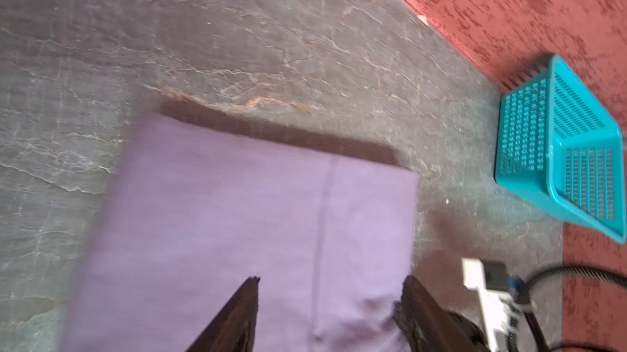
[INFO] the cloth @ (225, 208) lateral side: left
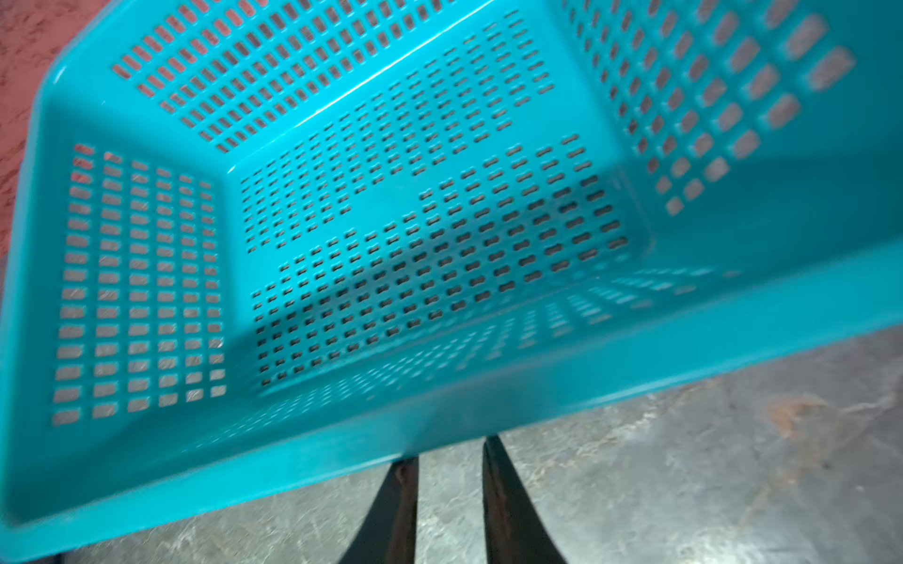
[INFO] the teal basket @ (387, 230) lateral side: left
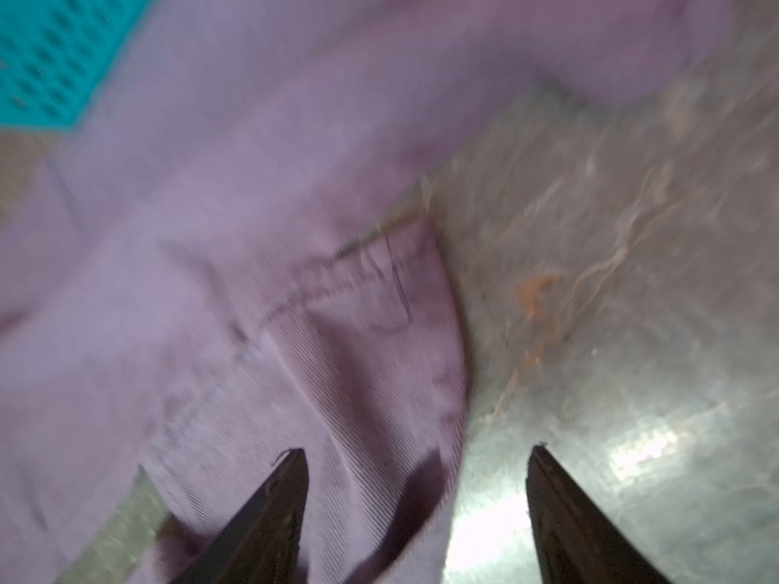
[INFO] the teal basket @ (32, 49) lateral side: left
